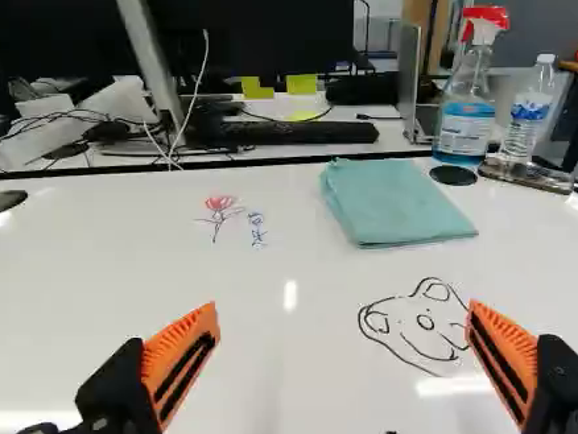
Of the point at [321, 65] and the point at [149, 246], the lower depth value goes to the point at [149, 246].
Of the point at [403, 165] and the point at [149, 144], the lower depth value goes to the point at [403, 165].
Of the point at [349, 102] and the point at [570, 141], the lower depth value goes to the point at [349, 102].
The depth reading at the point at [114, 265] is 0.445 m.
